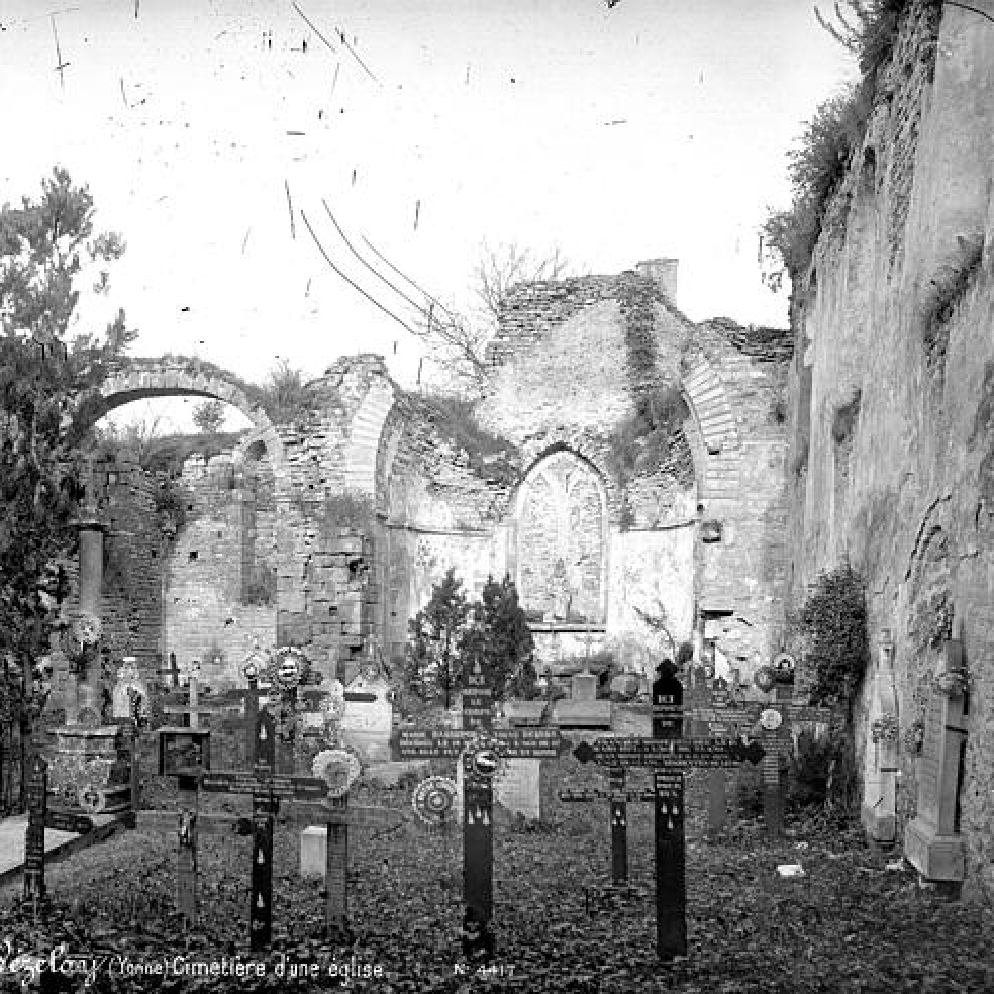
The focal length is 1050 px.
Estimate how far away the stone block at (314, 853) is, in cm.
655.9
